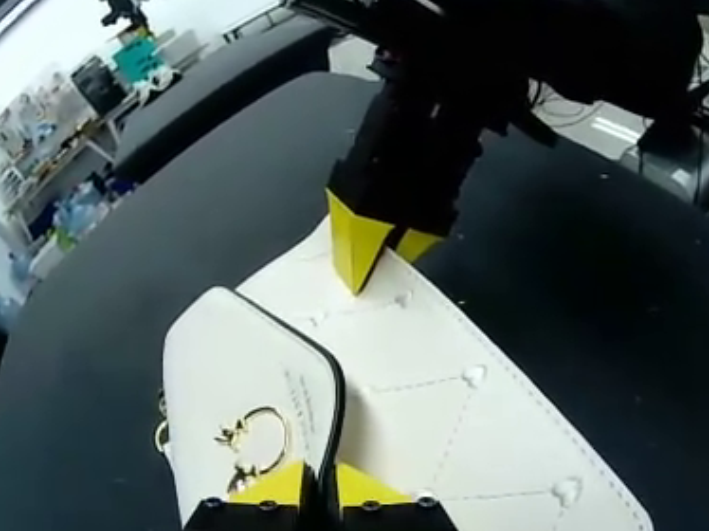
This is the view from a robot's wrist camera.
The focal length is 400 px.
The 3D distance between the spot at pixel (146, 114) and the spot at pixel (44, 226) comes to 341.5 cm.
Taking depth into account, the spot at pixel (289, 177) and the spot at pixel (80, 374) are 28.0 cm apart.
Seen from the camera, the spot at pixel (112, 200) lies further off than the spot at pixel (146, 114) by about 225.7 cm.
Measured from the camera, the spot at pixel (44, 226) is 348.6 cm away.
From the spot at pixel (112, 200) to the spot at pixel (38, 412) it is 398.7 cm.
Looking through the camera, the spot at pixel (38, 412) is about 30.5 cm away.
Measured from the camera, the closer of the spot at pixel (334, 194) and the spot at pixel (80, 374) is the spot at pixel (334, 194).
